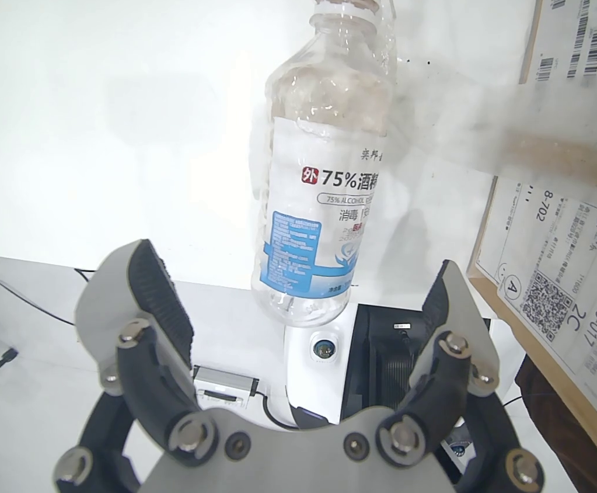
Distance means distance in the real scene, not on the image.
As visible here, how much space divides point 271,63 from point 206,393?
4.212 feet

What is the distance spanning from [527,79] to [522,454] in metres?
0.20

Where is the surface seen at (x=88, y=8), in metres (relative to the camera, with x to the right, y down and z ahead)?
(-0.124, -0.140, 0.151)

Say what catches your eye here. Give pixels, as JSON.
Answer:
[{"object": "clear plastic bottle", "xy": [323, 172]}]

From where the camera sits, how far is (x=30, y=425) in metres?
1.39

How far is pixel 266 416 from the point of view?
1212 millimetres

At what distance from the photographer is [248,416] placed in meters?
1.21

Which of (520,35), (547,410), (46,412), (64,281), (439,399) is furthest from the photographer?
(46,412)

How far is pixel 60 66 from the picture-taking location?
0.17 metres

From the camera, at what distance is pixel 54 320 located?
1133 millimetres

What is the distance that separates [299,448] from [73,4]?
9.76 inches

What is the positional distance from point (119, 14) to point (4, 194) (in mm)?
174

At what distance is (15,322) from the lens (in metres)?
1.16

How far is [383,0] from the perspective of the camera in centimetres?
14.6

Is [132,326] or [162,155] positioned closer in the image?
[132,326]

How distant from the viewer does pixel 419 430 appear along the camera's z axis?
0.06m

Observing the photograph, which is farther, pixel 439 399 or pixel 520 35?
pixel 520 35

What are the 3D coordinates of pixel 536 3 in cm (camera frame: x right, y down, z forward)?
(13.5, -13.8, 14.1)
